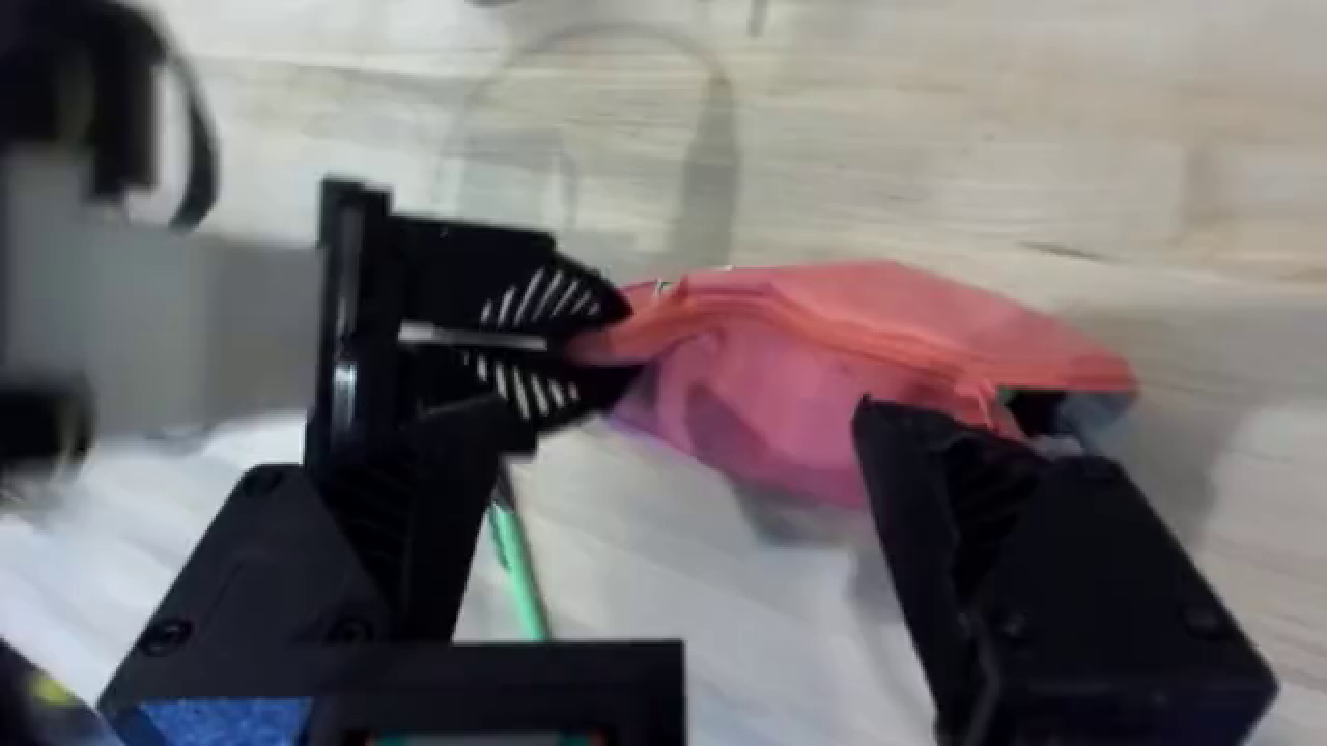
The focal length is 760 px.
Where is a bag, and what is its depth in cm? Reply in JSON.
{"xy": [871, 363], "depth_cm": 25.3}
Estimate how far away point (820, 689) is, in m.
0.339
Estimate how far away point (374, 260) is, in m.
0.243
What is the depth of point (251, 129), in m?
0.523
